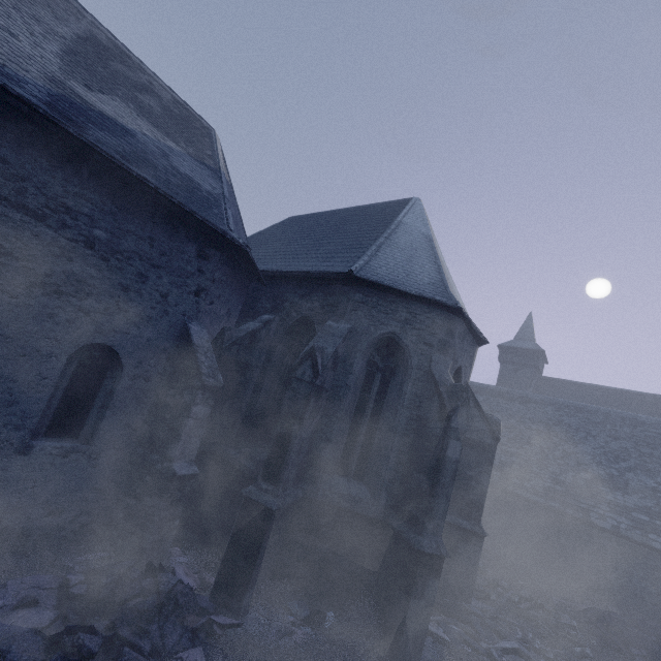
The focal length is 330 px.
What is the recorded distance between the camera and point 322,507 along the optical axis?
714 centimetres

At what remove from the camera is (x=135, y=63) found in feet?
30.1

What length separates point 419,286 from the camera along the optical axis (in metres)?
8.63

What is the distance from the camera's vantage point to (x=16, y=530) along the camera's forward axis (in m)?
5.75

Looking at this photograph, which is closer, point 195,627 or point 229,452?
point 195,627

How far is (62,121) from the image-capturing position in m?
5.24

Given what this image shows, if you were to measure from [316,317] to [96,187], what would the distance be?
5332 mm

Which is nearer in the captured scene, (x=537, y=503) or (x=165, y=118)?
(x=165, y=118)

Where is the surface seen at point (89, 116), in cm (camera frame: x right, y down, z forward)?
(-449, -399, 616)

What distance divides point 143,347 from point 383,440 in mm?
5765

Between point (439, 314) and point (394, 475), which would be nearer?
point (394, 475)

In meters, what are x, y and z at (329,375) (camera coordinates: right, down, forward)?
(-0.01, 1.02, 7.48)

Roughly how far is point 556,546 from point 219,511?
15708 mm

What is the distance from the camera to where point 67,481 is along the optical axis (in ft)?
20.5

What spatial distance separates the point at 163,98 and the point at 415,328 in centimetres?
954

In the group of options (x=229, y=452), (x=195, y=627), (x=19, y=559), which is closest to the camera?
(x=195, y=627)

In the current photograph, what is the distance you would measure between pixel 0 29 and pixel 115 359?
19.3 feet

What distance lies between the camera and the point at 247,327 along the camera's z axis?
914 cm

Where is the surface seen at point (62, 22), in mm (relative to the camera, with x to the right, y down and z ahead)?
(-5882, -6767, 7254)

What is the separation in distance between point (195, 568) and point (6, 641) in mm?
3560

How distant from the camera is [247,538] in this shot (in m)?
6.00

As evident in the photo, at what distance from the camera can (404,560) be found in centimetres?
648

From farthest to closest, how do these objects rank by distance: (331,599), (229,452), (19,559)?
(229,452)
(331,599)
(19,559)
